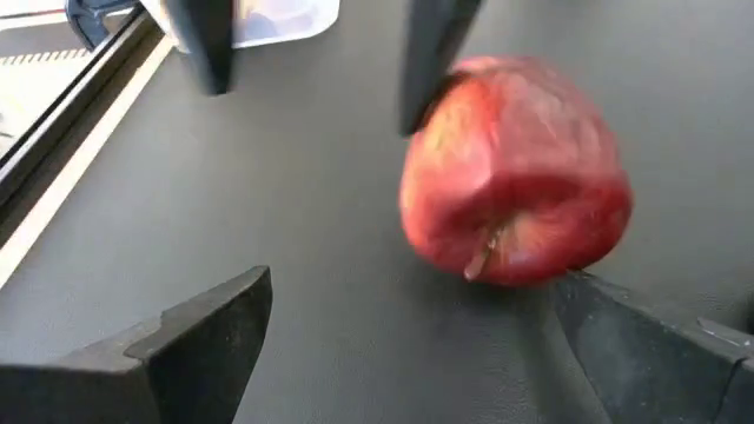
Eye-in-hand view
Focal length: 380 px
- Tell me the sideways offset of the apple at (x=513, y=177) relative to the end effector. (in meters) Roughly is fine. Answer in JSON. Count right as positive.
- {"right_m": 0.02}
